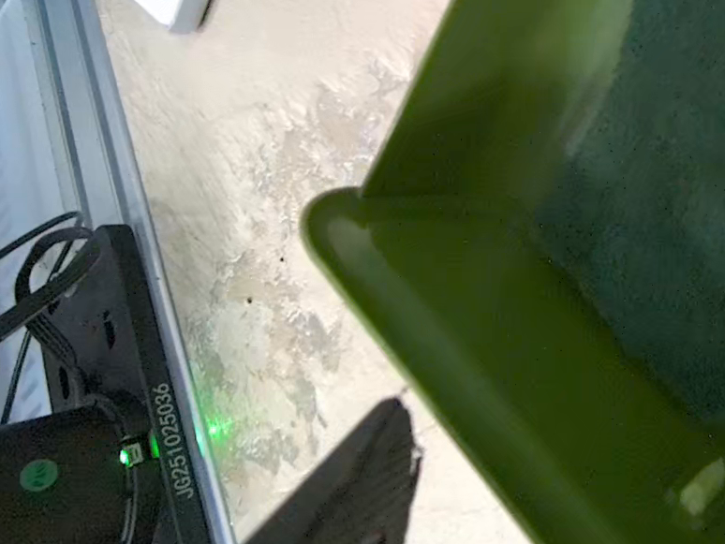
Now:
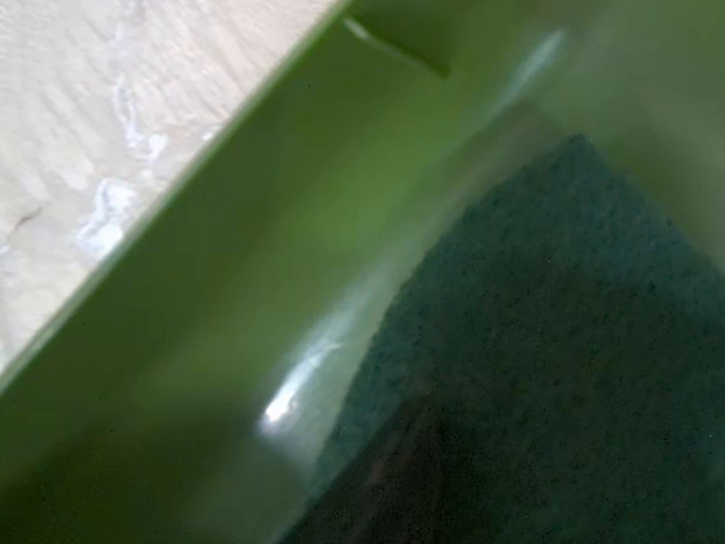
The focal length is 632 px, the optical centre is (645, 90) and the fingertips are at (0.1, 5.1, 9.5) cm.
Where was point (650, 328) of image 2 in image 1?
out of view
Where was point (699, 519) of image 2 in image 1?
out of view
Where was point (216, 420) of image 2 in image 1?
[557, 87]
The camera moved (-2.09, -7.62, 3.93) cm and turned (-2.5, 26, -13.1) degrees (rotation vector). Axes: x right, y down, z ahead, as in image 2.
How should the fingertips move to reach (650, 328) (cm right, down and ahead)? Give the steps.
Match in image 1: out of view, so can't triangulate
Estimated depth ≈ 10.7 cm
Right of the camera ≈ 0.1 cm
Down from the camera ≈ 3.8 cm
Offset = (right, down, depth) − fingertips = (0.1, 3.8, 10.7) − (0.1, 5.1, 9.5) = (0.0, -1.3, 1.2) cm
Between the fingers? no
